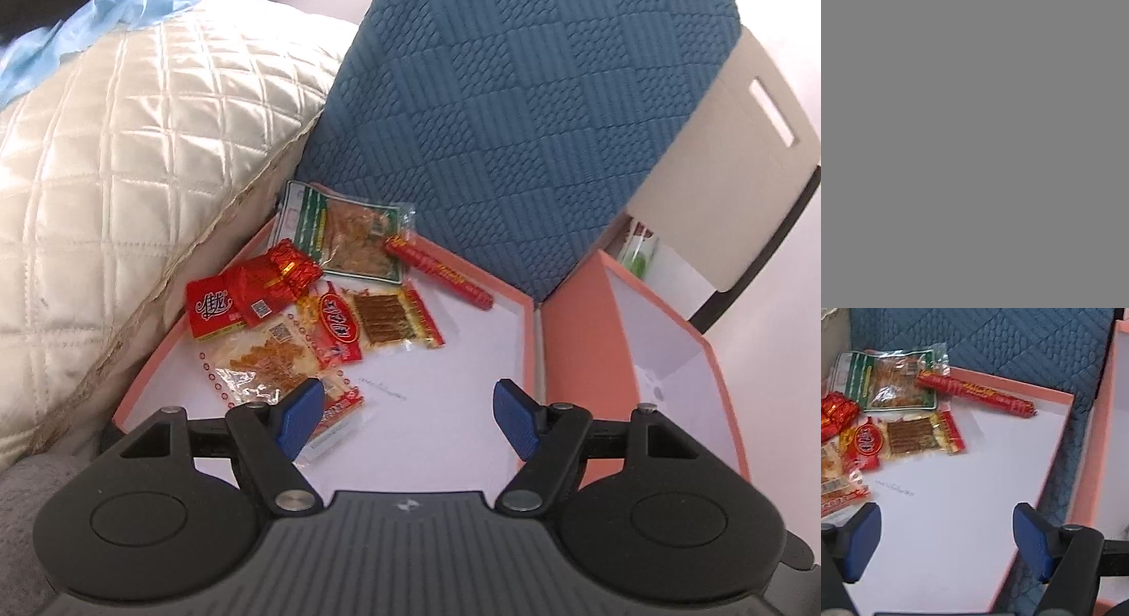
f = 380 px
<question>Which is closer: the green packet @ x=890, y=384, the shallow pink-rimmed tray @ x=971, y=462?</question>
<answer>The shallow pink-rimmed tray</answer>
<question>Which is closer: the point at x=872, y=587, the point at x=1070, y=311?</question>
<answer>The point at x=872, y=587</answer>
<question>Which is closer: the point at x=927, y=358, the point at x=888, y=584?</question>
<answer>The point at x=888, y=584</answer>
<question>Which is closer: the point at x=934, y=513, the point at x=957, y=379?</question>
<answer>The point at x=934, y=513</answer>
